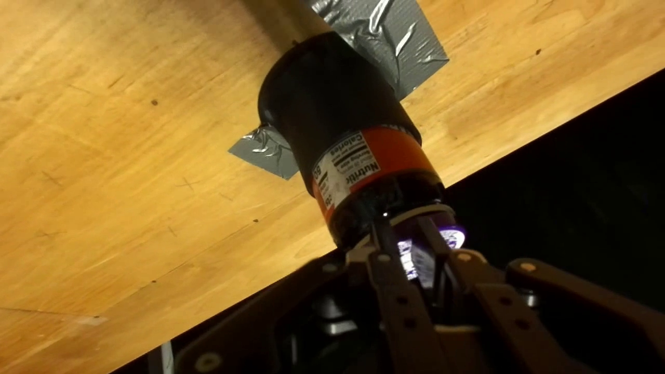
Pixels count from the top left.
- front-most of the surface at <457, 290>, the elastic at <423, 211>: the surface at <457, 290>
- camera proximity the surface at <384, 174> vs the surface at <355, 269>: the surface at <355, 269>
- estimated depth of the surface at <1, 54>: 18 cm
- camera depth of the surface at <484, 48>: 29 cm
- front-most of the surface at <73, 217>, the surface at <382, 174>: the surface at <382, 174>
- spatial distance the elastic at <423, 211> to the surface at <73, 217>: 26 cm
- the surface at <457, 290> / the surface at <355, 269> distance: 3 cm
